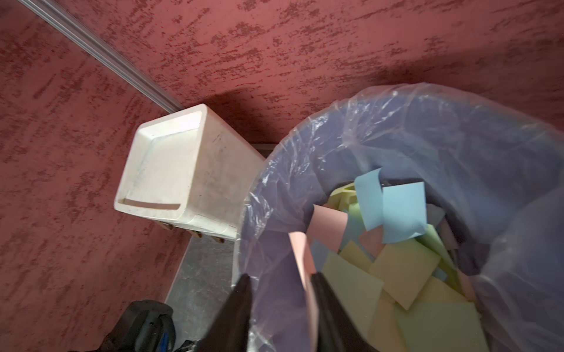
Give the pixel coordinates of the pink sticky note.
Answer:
(299,254)

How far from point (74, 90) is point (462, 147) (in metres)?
0.737

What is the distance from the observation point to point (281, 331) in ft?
0.557

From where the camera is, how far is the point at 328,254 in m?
0.254

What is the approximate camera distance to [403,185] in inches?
10.16

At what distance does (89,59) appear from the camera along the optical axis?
0.491 metres

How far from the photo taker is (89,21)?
42.6 centimetres

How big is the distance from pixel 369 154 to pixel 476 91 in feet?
0.660

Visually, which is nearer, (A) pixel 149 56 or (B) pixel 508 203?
(B) pixel 508 203

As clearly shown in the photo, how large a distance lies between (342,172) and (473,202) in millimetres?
133

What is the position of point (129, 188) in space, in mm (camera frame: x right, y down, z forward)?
(-365, 35, 485)

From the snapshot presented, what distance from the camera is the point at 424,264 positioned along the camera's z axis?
0.232 meters

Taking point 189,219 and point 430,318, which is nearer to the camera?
point 430,318

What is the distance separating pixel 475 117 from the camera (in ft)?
0.454

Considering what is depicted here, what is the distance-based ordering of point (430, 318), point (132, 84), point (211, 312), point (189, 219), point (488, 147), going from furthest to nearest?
1. point (132, 84)
2. point (189, 219)
3. point (430, 318)
4. point (488, 147)
5. point (211, 312)

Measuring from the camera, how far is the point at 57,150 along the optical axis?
0.463m

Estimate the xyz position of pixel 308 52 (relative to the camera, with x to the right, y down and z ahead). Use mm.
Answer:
(47, -178, 313)

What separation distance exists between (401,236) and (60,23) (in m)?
0.755
